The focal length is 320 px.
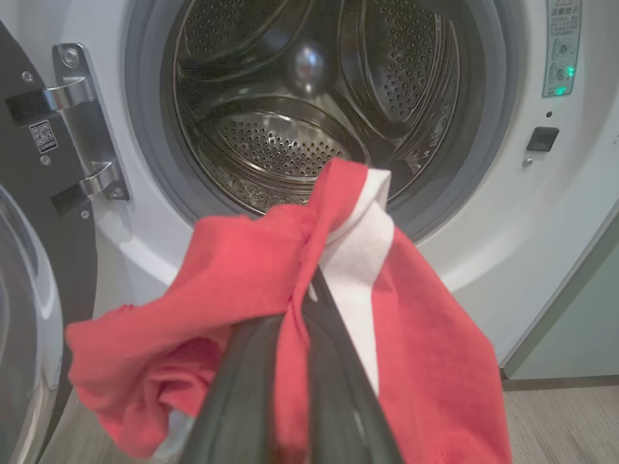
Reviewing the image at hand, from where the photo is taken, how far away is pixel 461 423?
4.57 inches

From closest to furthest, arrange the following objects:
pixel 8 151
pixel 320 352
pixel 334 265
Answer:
pixel 320 352 < pixel 334 265 < pixel 8 151

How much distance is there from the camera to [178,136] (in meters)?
0.32

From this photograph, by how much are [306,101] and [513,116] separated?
18.06 inches

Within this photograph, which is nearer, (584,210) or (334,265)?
(334,265)

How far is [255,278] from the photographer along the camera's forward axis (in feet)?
0.27

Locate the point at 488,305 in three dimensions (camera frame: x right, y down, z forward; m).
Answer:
(0.224, 0.093, 0.406)

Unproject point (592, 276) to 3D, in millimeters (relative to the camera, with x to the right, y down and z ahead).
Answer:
(341, 54, 384)

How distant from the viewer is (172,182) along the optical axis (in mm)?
312

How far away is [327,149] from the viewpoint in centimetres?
70.0

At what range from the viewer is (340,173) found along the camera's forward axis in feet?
0.36

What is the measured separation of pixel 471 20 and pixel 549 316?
0.41m

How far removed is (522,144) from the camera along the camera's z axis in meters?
0.29

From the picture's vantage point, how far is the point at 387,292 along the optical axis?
0.11 meters

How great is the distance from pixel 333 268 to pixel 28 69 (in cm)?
25.8

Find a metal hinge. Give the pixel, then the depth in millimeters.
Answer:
(82, 129), 267 millimeters

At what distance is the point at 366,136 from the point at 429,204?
389 mm

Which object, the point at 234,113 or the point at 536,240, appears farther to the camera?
the point at 234,113
